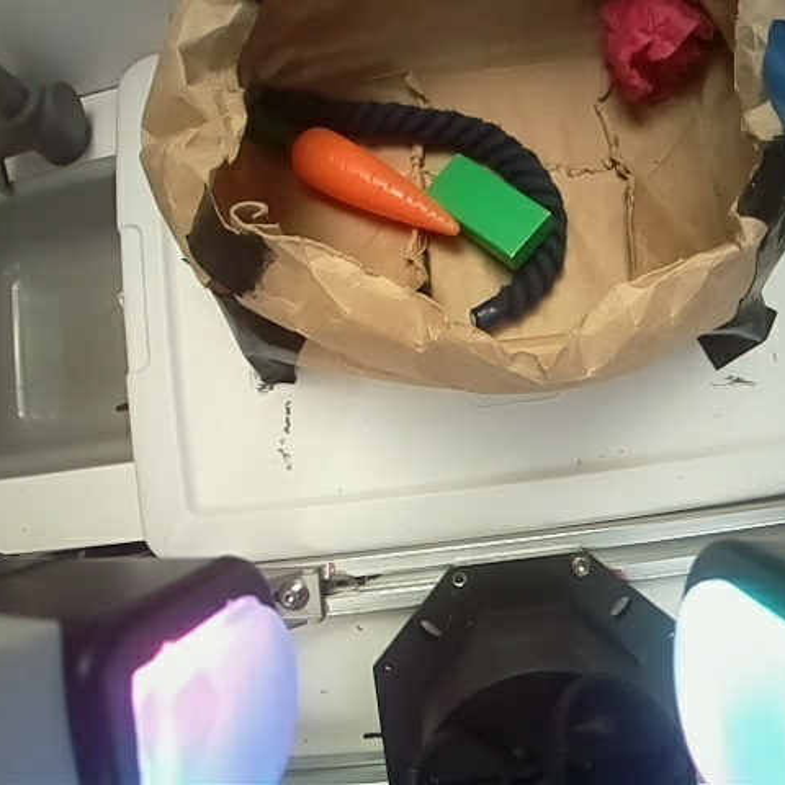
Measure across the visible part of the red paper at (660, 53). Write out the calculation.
Actual size: about 4.9 cm
Opposite edges: (604, 53), (704, 53)
Apparent size = 704 - 604 = 100 px
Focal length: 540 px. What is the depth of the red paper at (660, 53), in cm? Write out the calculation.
Distance = focal length * actual size / apparent size = 540 * 4.9 / 100 = 26.5 cm
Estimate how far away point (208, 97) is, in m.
0.188
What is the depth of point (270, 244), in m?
0.165
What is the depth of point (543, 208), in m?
0.266
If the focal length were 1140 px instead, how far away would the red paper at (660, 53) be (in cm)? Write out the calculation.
Distance = focal length * actual size / apparent size = 1140 * 4.9 / 100 = 55.9 cm
